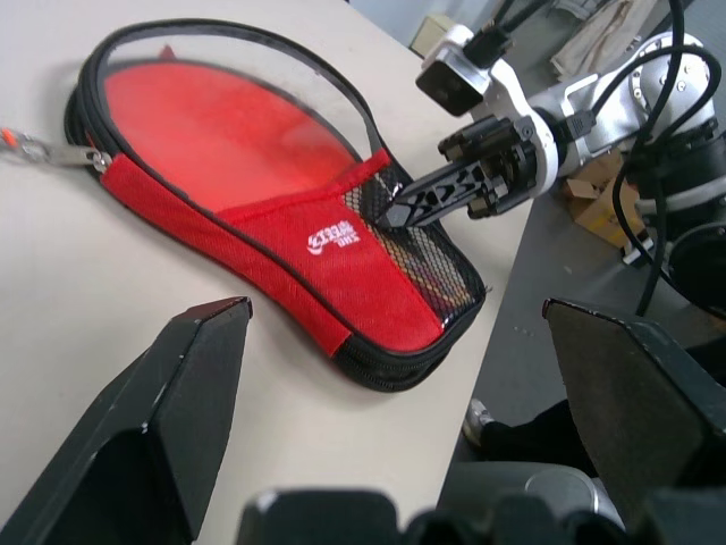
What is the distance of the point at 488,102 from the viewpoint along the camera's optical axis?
0.921 ft

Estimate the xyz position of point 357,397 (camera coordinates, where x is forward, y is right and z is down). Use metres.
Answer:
(0.219, -0.001, 0.061)

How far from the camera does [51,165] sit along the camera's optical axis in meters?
0.21

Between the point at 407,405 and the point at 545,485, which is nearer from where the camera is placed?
the point at 407,405

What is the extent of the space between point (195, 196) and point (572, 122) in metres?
0.23

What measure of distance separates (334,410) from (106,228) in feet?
0.45

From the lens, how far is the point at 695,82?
27.5 cm

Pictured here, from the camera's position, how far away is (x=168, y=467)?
0.200ft

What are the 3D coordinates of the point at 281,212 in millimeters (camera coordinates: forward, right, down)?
(243, -43, -34)

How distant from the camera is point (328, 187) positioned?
0.28 meters

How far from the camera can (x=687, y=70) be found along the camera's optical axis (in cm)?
27.5

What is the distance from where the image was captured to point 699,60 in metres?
0.27

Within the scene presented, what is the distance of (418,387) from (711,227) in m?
0.24

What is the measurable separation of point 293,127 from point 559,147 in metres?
0.18

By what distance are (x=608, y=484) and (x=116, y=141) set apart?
0.23m

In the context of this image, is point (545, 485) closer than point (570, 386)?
No

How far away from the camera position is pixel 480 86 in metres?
0.27

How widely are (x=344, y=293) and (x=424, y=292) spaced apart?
5.6 centimetres

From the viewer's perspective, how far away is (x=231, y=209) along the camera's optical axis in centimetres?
23.0

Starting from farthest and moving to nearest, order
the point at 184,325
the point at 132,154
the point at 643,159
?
the point at 643,159 > the point at 132,154 > the point at 184,325

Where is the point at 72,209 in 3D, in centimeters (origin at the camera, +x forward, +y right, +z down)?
(20.3, -13.3, -3.0)

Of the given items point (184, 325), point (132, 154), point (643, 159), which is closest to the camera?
point (184, 325)

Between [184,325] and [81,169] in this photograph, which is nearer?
[184,325]
